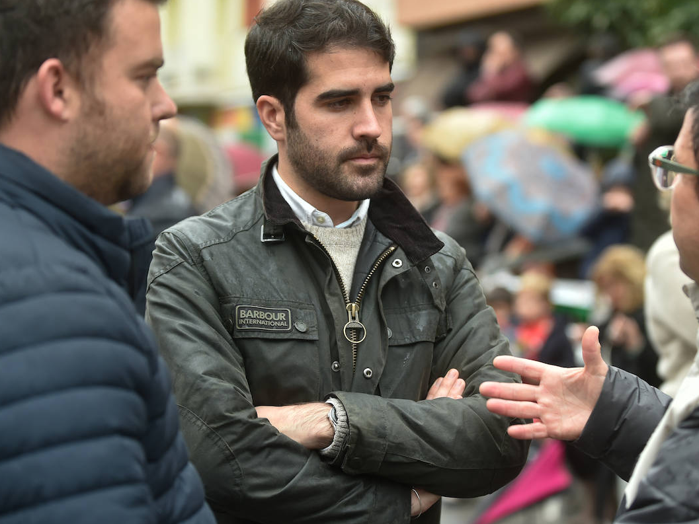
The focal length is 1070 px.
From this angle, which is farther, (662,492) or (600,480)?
(600,480)

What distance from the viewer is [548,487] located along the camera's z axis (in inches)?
273

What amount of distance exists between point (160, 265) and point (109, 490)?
1.28 meters

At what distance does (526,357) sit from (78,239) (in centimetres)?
608

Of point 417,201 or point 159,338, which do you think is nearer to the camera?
point 159,338

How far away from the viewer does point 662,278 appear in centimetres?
451

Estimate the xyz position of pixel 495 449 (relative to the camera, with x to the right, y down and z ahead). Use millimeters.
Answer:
(402, 515, 2924)

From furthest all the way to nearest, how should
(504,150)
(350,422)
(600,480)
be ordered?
(504,150) → (600,480) → (350,422)

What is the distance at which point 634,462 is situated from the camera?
2812 mm

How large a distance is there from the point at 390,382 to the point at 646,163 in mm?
4953

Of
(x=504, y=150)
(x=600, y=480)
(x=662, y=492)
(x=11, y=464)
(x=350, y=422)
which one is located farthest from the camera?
(x=504, y=150)

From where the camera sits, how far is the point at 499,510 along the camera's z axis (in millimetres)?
7023

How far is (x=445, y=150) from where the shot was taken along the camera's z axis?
30.9ft

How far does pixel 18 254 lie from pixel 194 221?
1277 millimetres

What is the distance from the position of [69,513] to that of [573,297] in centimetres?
739

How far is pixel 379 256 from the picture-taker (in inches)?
122

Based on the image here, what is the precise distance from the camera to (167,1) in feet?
7.35

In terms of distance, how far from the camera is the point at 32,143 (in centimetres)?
191

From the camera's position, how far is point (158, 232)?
18.4 feet

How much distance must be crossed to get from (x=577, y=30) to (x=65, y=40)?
36.5 ft

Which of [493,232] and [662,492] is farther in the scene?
[493,232]

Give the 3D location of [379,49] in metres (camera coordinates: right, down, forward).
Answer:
(0.09, -0.62, 3.14)

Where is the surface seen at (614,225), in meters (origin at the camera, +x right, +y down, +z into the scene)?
(2.26, -0.31, 9.05)
